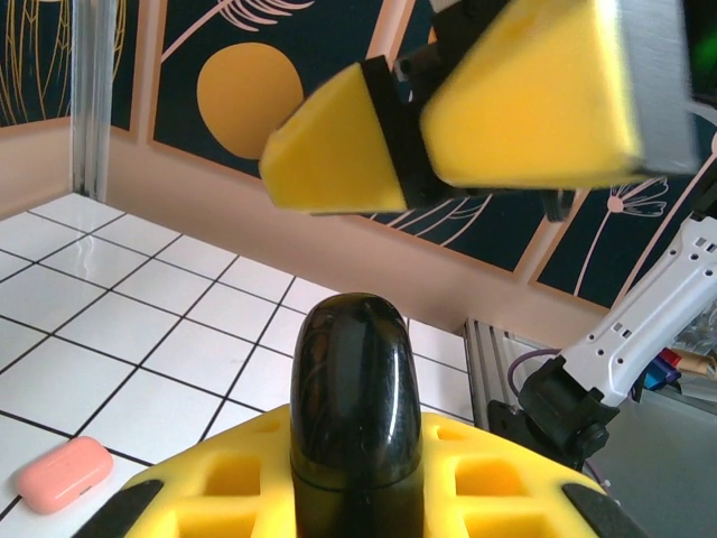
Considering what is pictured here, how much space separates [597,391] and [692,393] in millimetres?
569

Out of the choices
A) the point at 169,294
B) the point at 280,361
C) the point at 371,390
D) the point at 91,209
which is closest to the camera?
the point at 371,390

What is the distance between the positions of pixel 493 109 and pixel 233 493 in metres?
0.079

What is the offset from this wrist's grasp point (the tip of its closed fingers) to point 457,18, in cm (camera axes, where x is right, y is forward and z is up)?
(3.3, 5.5, 12.0)

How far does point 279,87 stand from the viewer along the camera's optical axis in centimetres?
68.7

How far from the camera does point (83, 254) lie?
604 mm

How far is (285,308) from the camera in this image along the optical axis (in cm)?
65.2

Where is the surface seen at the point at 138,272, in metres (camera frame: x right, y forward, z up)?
(-0.302, 0.610, -0.002)

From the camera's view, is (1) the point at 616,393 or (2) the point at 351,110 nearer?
(2) the point at 351,110

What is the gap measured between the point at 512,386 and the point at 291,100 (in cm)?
55.1

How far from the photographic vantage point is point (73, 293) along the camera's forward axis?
53.8 centimetres

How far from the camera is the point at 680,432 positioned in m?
0.715

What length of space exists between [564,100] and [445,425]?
63 mm

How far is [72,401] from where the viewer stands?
0.416 metres

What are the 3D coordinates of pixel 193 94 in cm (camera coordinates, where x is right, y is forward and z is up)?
(-26.3, 71.0, 28.5)

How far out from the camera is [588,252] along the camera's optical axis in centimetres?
72.6

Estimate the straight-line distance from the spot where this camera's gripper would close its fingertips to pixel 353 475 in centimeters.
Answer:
3.5

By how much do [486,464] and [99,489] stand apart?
40.0 cm

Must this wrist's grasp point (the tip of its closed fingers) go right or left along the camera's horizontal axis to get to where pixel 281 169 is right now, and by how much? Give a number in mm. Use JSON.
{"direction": "left", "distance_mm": 25}

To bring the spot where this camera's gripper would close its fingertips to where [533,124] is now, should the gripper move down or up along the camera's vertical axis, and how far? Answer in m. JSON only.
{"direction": "up", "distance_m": 0.062}

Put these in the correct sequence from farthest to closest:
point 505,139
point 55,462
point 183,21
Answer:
point 183,21
point 55,462
point 505,139

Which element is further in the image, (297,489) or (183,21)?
(183,21)

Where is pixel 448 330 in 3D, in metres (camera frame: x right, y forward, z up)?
(0.171, 0.823, -0.109)

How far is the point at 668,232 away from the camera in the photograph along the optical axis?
2.270 ft

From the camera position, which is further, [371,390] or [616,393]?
[616,393]

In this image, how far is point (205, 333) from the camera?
55.4 centimetres

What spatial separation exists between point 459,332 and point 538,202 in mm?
265
